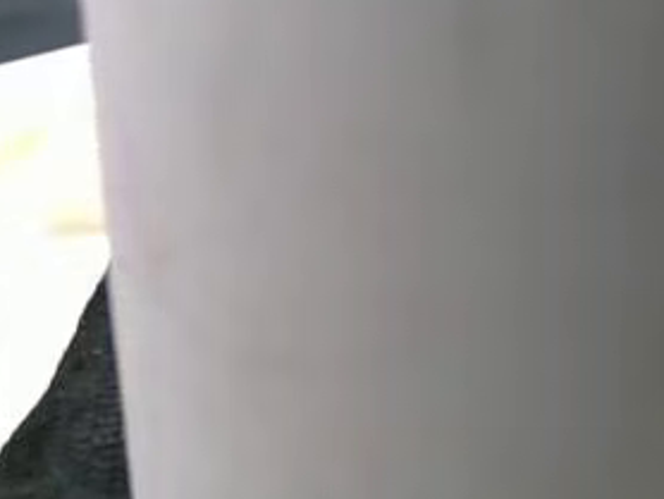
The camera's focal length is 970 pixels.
<question>Pixel [603, 48] is how far from the camera?</question>
<answer>48 mm</answer>
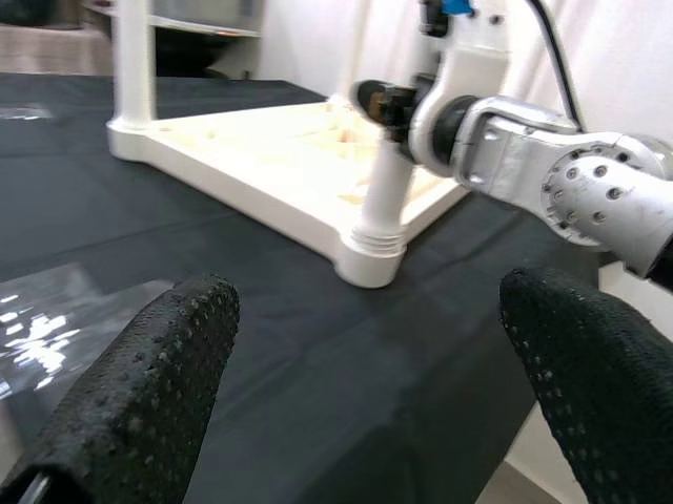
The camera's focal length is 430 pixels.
<question>The leg at [381, 204] is how far from the camera?</question>
<answer>338 mm</answer>
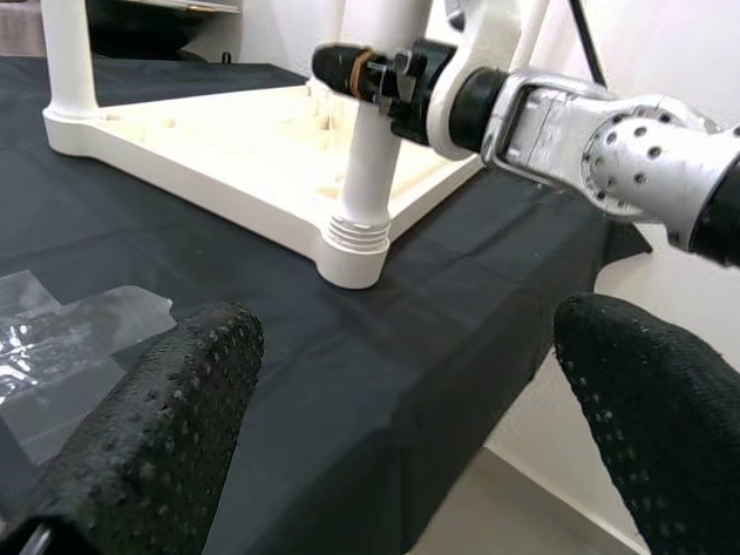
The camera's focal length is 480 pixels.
<question>The leg at [370, 173] is how far from the camera?</question>
<answer>334 mm</answer>
